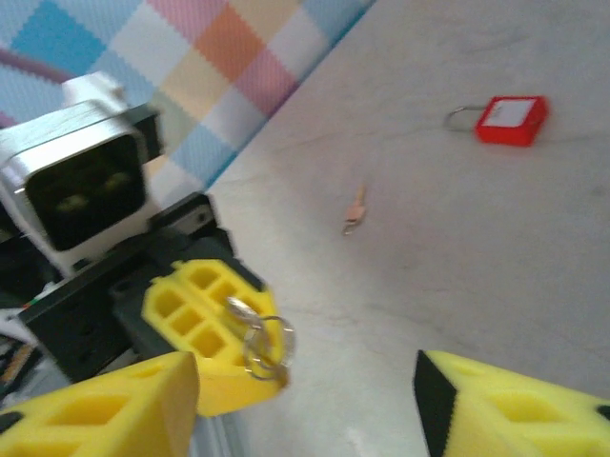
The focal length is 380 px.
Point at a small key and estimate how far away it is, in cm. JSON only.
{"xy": [355, 214], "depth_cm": 40.3}
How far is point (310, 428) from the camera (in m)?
0.31
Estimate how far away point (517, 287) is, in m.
0.26
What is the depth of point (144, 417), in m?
0.07
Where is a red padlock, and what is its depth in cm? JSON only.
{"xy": [511, 121], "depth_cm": 30.9}
